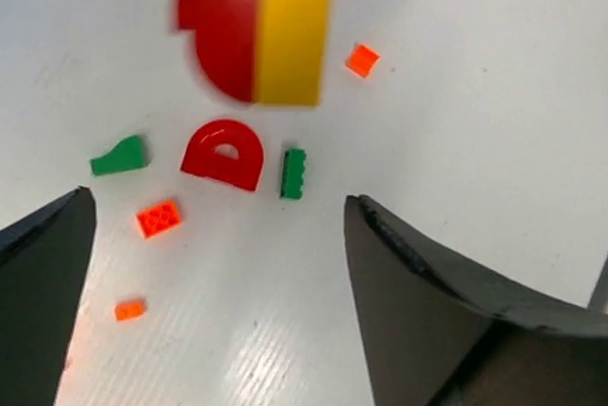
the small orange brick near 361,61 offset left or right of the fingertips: right by 8.6 centimeters
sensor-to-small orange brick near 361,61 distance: 37.1 centimeters
